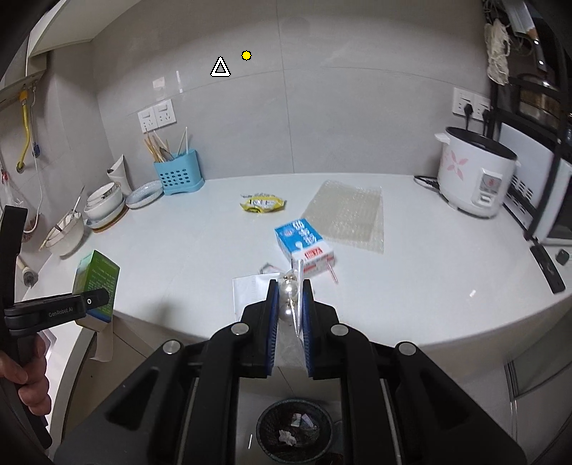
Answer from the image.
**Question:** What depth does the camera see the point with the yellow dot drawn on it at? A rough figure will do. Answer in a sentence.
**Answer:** The camera is 18 inches from the point with the yellow dot drawn on it.

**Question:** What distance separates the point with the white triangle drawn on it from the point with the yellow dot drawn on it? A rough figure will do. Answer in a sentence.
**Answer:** I'd say 3 inches.

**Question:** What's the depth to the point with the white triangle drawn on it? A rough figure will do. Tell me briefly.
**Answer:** 19 inches from the camera.

